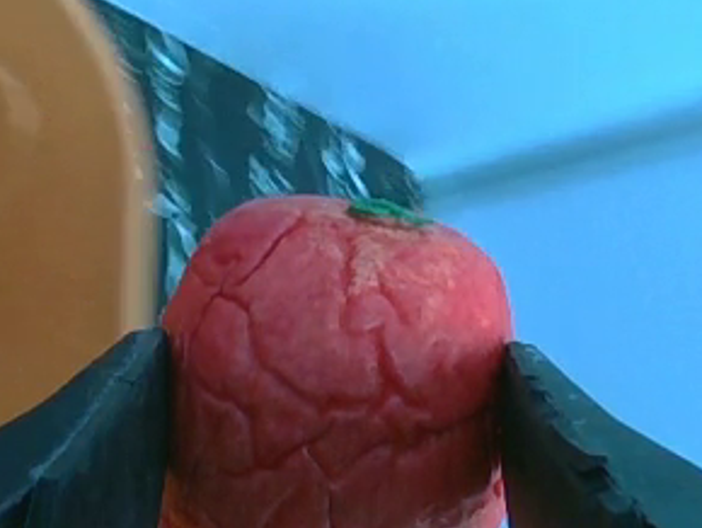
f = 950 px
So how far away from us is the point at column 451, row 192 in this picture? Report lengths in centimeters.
101.6 cm.
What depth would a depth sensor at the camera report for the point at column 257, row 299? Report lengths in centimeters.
12.8 cm.
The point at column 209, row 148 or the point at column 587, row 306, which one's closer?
The point at column 209, row 148.
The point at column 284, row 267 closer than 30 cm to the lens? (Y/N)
Y.
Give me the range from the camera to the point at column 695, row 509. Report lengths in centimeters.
8.2 cm.
